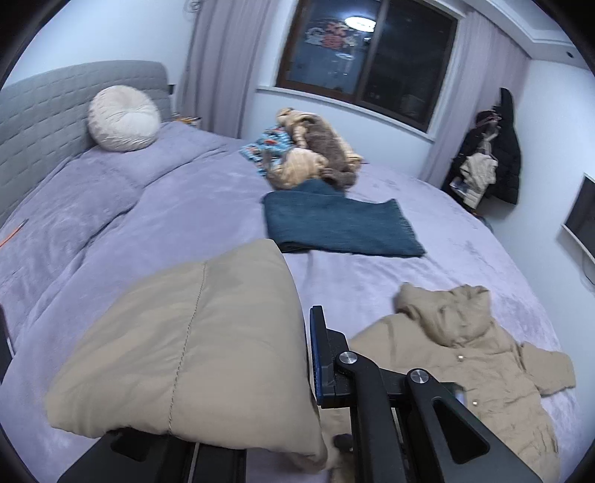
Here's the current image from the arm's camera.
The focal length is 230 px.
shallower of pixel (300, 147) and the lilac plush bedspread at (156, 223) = The lilac plush bedspread at (156, 223).
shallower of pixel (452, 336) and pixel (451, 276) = Pixel (452, 336).
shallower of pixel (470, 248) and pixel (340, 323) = Pixel (340, 323).
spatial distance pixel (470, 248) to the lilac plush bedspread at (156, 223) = 42.2 in.
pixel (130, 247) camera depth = 13.7 in.
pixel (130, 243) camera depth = 13.9 in.
